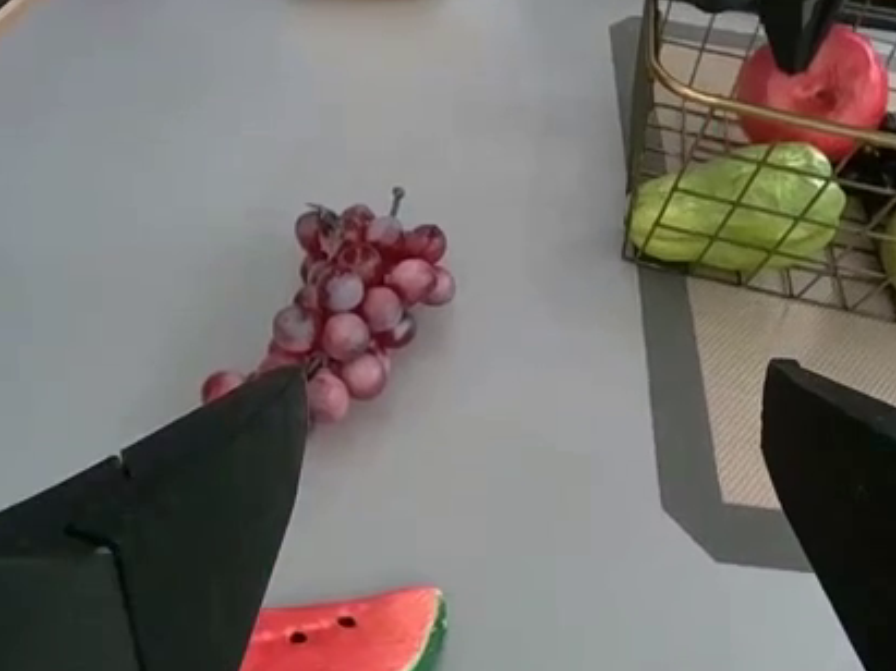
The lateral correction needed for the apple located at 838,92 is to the right.
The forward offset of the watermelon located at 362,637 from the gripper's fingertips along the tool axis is 0.073 metres.
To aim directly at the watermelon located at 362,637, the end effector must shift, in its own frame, down.
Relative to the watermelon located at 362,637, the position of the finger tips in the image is higher.
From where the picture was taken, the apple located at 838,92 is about 0.354 metres away.
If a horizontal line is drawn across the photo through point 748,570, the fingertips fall above it.
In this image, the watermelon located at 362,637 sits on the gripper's left.
